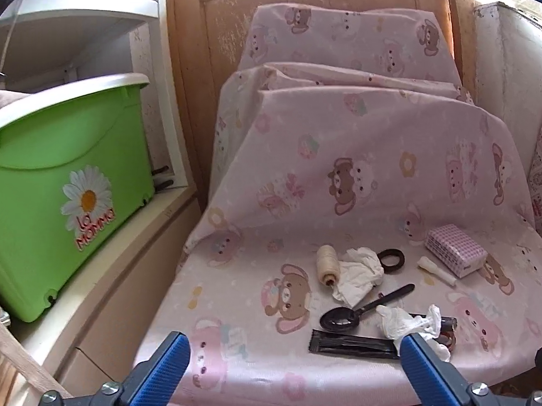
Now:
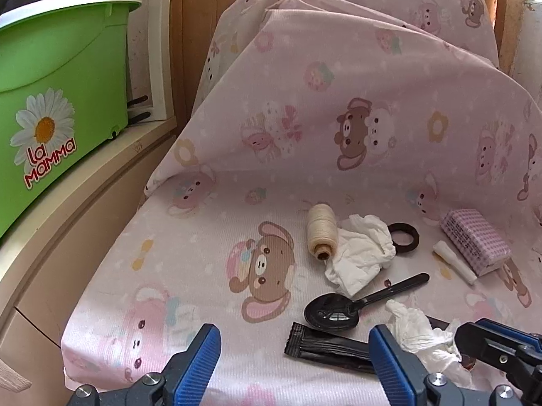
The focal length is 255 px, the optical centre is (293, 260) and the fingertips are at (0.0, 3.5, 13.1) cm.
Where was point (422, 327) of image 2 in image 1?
[400, 319]
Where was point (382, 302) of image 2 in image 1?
[375, 308]
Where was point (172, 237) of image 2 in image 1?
[217, 283]
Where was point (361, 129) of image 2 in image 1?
[349, 179]
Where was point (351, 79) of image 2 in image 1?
[332, 144]
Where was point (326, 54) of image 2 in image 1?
[310, 127]
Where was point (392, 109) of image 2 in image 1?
[369, 159]
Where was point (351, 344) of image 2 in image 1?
[354, 338]
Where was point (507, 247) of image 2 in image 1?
[482, 249]
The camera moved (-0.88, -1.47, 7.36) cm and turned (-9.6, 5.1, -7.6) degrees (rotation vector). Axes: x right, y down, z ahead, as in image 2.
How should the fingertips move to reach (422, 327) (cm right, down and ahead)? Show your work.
Same point in image 1: (400, 319)
Lens distortion: too large to triangulate
Depth ≈ 13.5 cm
Right of the camera ≈ 7.7 cm
Down from the camera ≈ 4.0 cm
From the fingertips = (right, down, depth) − fingertips = (7.7, 4.0, 13.5) − (0.0, 3.5, 13.1) = (7.7, 0.5, 0.4) cm
Would closing now pinch that exact spot? no
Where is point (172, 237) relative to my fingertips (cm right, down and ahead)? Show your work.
Same point in image 1: (217, 283)
Lens distortion: too large to triangulate
Depth ≈ 20.7 cm
Right of the camera ≈ -10.7 cm
Down from the camera ≈ -2.0 cm
From the fingertips = (right, down, depth) − fingertips = (-10.7, -2.0, 20.7) − (0.0, 3.5, 13.1) = (-10.7, -5.5, 7.6) cm
Would closing now pinch that exact spot? no
